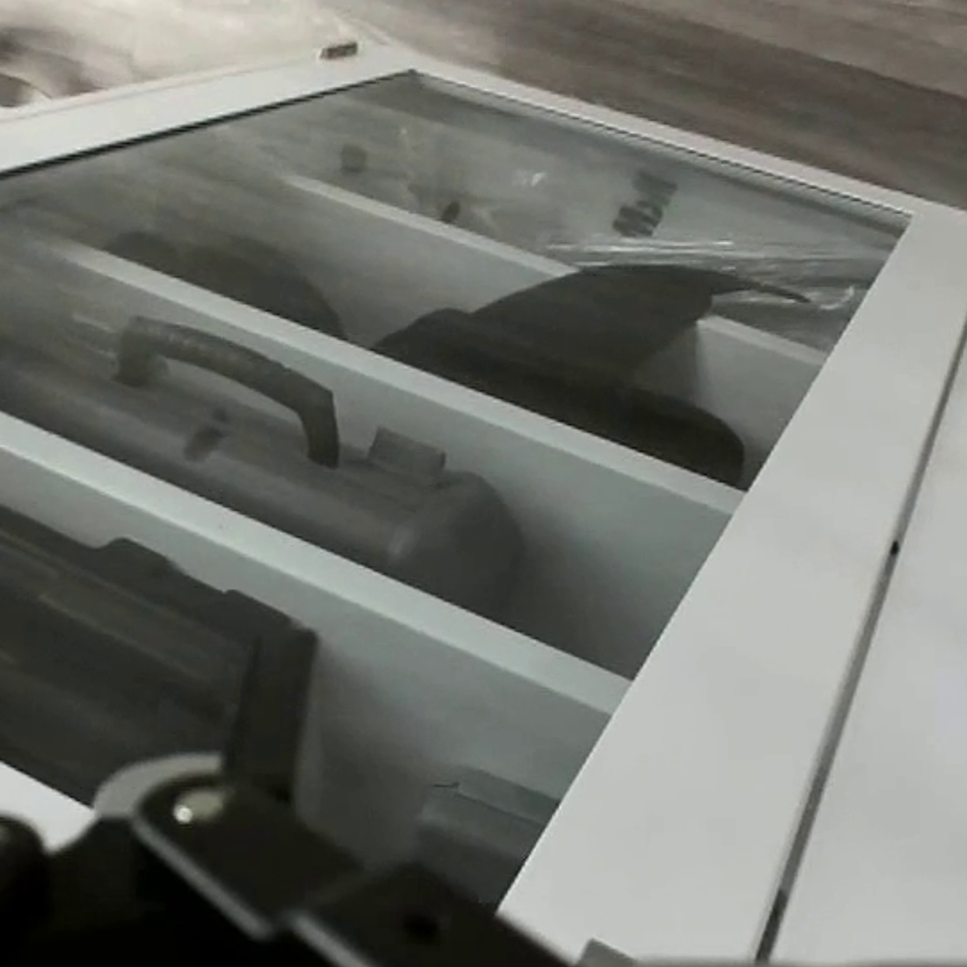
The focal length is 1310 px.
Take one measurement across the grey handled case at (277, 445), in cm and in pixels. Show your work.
Real span ~ 32.4 cm
Endpoints: (31, 339), (522, 550)
Span in pixels = sqrt((522 - 31)**2 + (550 - 339)**2) = 534 px
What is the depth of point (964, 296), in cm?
90.5
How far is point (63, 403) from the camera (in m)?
0.74
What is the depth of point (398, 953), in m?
0.09
